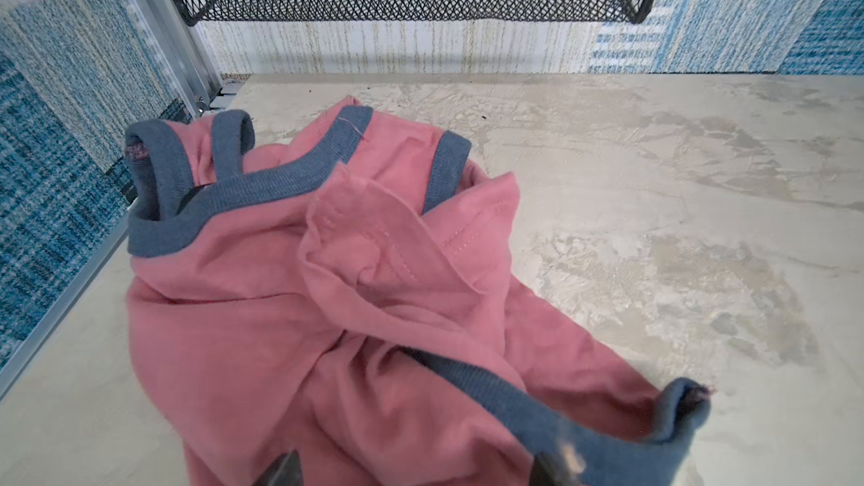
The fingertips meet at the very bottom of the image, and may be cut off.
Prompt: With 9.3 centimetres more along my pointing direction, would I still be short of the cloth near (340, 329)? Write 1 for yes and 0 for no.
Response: 0

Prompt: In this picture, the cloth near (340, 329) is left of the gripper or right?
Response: I'm going with left.

